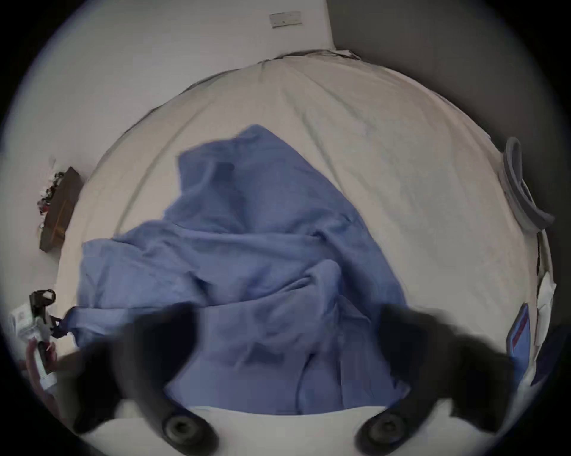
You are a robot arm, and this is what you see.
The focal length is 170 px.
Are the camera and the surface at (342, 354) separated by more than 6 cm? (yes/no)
yes
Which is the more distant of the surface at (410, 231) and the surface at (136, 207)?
the surface at (136, 207)
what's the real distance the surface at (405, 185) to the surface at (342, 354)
19.1 cm
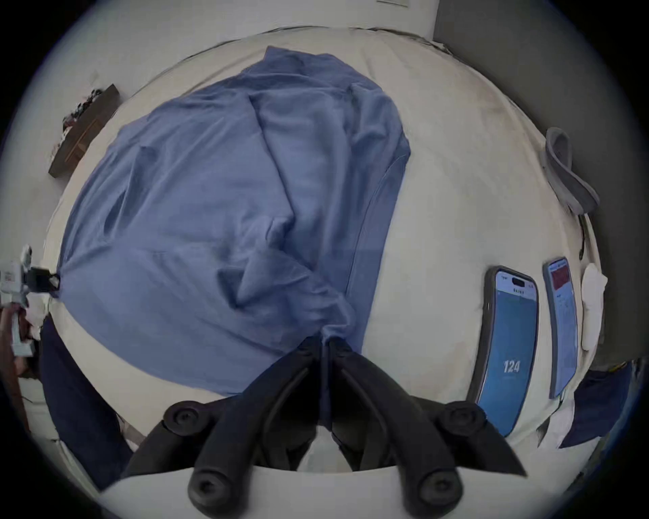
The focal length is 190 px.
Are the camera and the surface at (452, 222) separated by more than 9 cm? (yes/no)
yes
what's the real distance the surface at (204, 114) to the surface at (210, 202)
13.4 cm
